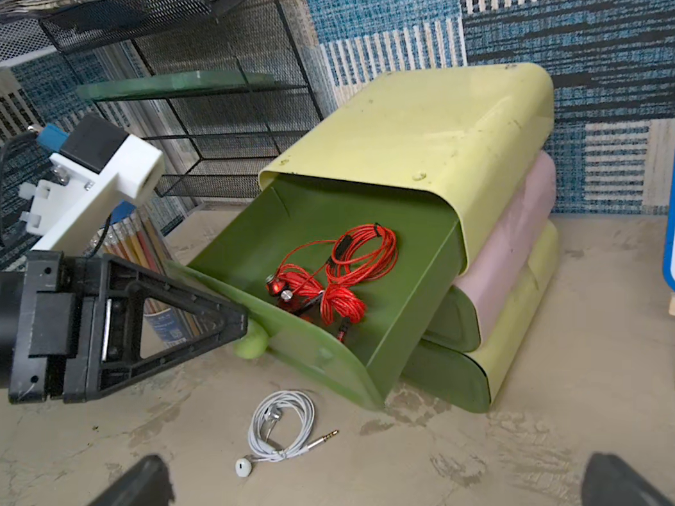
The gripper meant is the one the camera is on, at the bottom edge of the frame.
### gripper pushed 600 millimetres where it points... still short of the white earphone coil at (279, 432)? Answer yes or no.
No.

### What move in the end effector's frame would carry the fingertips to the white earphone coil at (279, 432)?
104 millimetres to the left, then 278 millimetres down, then 250 millimetres forward.

